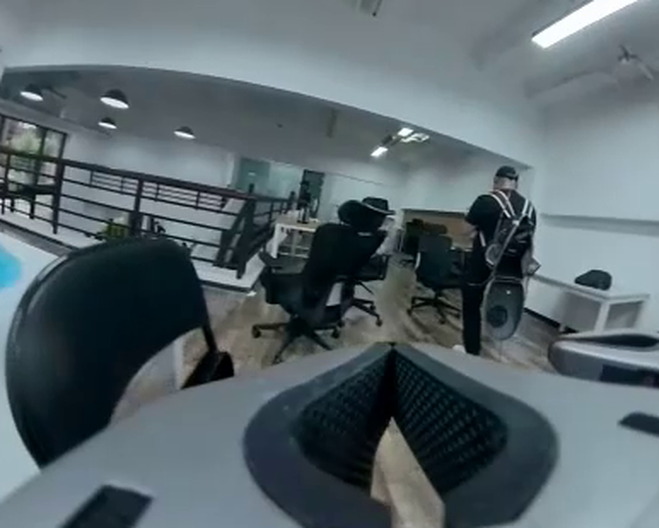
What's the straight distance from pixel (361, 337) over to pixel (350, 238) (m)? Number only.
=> 1.14
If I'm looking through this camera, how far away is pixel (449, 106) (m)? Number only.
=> 2.57
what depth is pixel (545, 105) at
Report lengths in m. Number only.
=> 2.52
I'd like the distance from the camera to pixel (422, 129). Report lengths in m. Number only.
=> 2.68
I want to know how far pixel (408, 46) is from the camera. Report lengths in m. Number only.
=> 2.33
